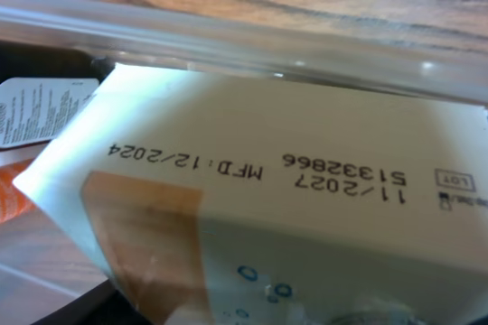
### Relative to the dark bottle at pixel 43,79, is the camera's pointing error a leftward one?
no

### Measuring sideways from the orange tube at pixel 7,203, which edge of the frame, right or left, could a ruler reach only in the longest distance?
right

